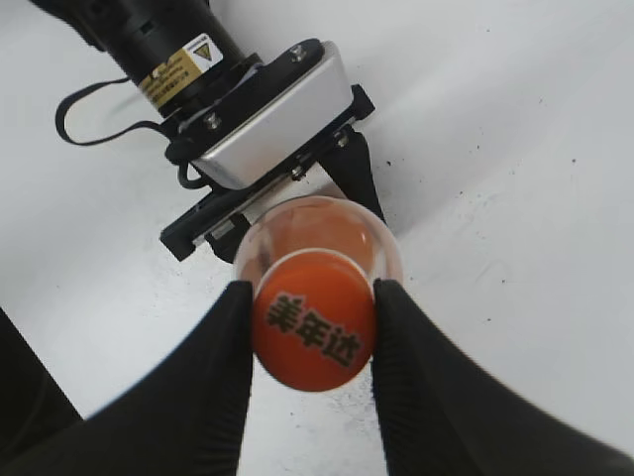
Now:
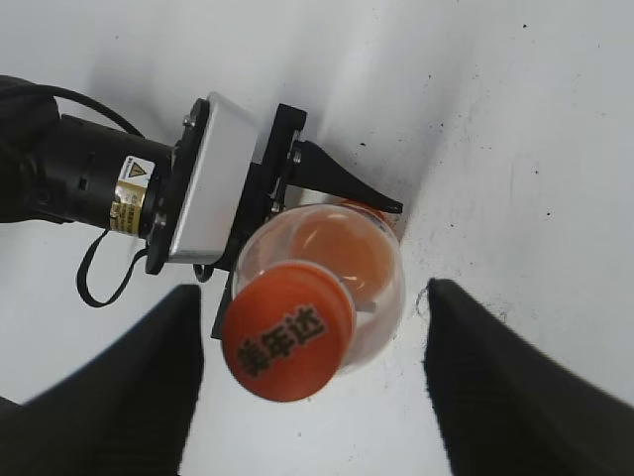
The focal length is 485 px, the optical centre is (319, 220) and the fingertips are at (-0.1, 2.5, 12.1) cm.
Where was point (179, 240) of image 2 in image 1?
[220, 152]
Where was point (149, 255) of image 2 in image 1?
[172, 140]
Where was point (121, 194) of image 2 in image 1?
[175, 62]
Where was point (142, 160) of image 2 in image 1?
[214, 45]
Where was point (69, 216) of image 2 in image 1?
[105, 44]
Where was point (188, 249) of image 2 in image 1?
[222, 165]
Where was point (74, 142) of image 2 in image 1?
out of view
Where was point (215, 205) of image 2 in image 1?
[270, 144]
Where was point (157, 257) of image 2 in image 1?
[186, 151]
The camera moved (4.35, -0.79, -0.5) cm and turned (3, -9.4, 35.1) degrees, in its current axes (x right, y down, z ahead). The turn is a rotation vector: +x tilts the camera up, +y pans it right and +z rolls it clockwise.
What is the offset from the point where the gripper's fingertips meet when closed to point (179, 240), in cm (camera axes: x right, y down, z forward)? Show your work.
Same point in image 1: (220, 152)
Lens distortion: small
With the camera's turn undone = (220, 152) rotated by (-3, 9.4, -35.1) degrees = (283, 222)
Disparity in x = 283 - 179 = 104 px
Pixels from centre = 283 - 319 = -36 px
Depth = (focal length * move right - pixels from centre * move ahead) / disparity = (485 * 4.35 - (-36) * (-0.5)) / 104 = (2109.75 - 18) / 104 = 2091.75 / 104 = 20.1 cm
Right of the camera = (x - centre x) * depth / focal length = (179 - 319) * 20.1 / 485 = -5.8 cm
Down from the camera = (y - centre y) * depth / focal length = (240 - 220) * 20.1 / 485 = 0.8 cm
From the fingertips = (right, down, depth) - fingertips = (-5.8, 0.8, 20.1) - (-0.1, 2.5, 12.1) = (-5.7, -1.7, 8.0) cm
Is that point where the fingertips would close? no
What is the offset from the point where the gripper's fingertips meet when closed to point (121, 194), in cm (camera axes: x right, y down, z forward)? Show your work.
Same point in image 1: (175, 62)
Lens distortion: small
With the camera's turn undone = (175, 62) rotated by (-3, 9.4, -35.1) degrees = (202, 177)
Disparity in x = 202 - 121 = 81 px
Pixels from centre = 202 - 319 = -117 px
Depth = (focal length * move right - pixels from centre * move ahead) / disparity = (485 * 4.35 - (-117) * (-0.5)) / 81 = (2109.75 - 58.5) / 81 = 2051.25 / 81 = 25.3 cm
Right of the camera = (x - centre x) * depth / focal length = (121 - 319) * 25.3 / 485 = -10.3 cm
Down from the camera = (y - centre y) * depth / focal length = (194 - 220) * 25.3 / 485 = -1.4 cm
From the fingertips = (right, down, depth) - fingertips = (-10.3, -1.4, 25.3) - (-0.1, 2.5, 12.1) = (-10.2, -3.9, 13.2) cm
Is that point where the fingertips would close? no
